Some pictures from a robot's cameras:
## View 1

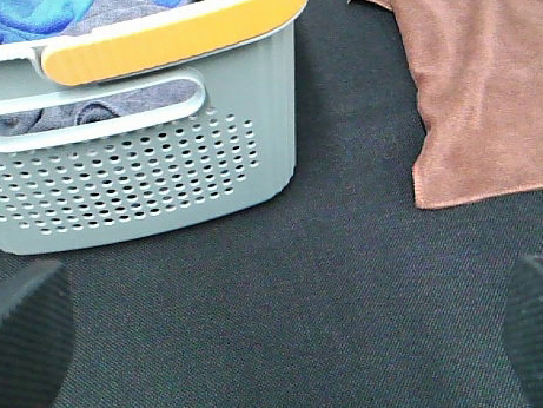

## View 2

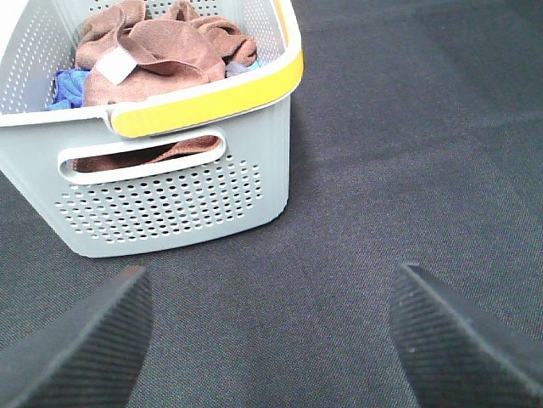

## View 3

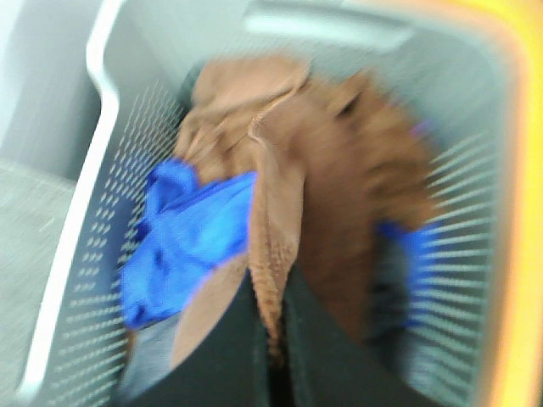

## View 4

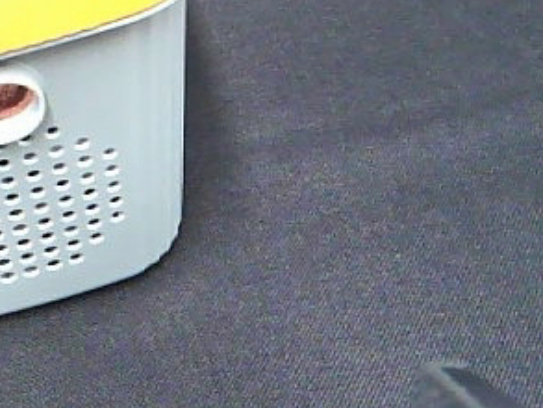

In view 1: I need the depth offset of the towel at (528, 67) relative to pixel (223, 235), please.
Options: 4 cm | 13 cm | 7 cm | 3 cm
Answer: 7 cm
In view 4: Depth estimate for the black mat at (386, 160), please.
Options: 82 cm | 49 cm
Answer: 49 cm
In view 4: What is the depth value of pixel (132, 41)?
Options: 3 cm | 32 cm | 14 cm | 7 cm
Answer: 32 cm
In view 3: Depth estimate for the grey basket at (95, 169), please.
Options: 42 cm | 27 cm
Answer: 27 cm
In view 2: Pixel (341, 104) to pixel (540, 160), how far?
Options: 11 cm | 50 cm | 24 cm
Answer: 24 cm
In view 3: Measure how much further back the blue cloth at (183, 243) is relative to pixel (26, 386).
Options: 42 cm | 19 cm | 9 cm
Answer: 9 cm
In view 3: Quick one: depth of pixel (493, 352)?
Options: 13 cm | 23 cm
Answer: 23 cm
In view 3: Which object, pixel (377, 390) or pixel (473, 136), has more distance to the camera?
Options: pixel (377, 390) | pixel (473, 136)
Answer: pixel (473, 136)
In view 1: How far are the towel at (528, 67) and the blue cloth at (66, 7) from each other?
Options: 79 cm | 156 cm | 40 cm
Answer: 40 cm
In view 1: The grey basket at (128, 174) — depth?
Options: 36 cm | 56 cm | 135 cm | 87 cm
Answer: 36 cm
